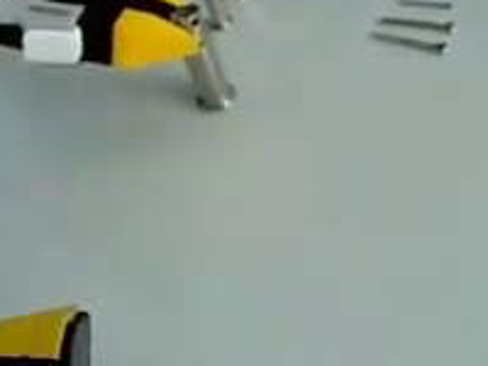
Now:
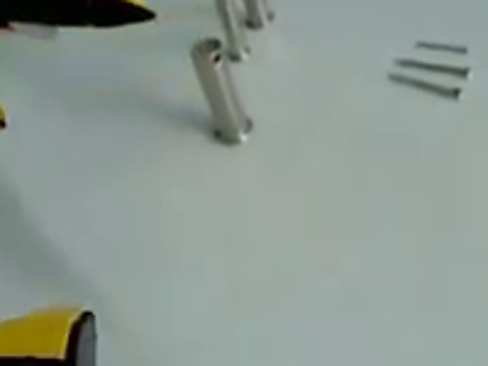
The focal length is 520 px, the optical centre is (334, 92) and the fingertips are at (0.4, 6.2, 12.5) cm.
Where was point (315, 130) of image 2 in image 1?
[299, 95]
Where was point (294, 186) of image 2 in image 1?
[278, 153]
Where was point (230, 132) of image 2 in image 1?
[213, 100]
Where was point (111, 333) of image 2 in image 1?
[102, 317]
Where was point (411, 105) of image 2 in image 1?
[396, 64]
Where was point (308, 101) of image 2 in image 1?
[291, 66]
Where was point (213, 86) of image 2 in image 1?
[195, 57]
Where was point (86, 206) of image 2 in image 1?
[73, 188]
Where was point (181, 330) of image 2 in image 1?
[171, 310]
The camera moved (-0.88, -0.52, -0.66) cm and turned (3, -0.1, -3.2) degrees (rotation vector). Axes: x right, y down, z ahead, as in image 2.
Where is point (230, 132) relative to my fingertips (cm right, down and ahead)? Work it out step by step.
Match in image 1: (213, 100)
Lens distortion: small
Corrected for the turn = (213, 100) rotated by (-3, 0.1, 3.2) degrees = (213, 120)
Shift in x = 213 - 230 = -17 px
Pixels from centre = 213 - 334 = -121 px
Depth = (focal length × move right - pixels from centre × move ahead) / shift = (520 × (-0.88) - (-121) × (-0.66)) / (-17) = (-457.6 - 79.86) / (-17) = -537.46 / (-17) = 31.6 cm
Right of the camera = (x - centre x) × depth / focal length = (230 - 334) × 31.6 / 520 = -6.3 cm
Down from the camera = (y - centre y) × depth / focal length = (132 - 92) × 31.6 / 520 = 2.4 cm
Offset = (right, down, depth) - fingertips = (-6.3, 2.4, 31.6) - (0.4, 6.2, 12.5) = (-6.7, -3.8, 19.1) cm
Between the fingers? no
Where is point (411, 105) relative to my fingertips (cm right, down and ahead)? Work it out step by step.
Match in image 1: (396, 64)
Lens distortion: small
Corrected for the turn = (396, 64) rotated by (-3, 0.1, 3.2) degrees = (398, 95)
Shift in x = 398 - 411 = -13 px
Pixels from centre = 398 - 334 = 64 px
Depth = (focal length × move right - pixels from centre × move ahead) / shift = (520 × (-0.88) - 64 × (-0.66)) / (-13) = (-457.6 - (-42.24)) / (-13) = -415.36 / (-13) = 32.0 cm
Right of the camera = (x - centre x) × depth / focal length = (411 - 334) × 32.0 / 520 = 4.7 cm
Down from the camera = (y - centre y) × depth / focal length = (105 - 92) × 32.0 / 520 = 0.8 cm
Offset = (right, down, depth) - fingertips = (4.7, 0.8, 32.0) - (0.4, 6.2, 12.5) = (4.3, -5.4, 19.5) cm
Between the fingers? no
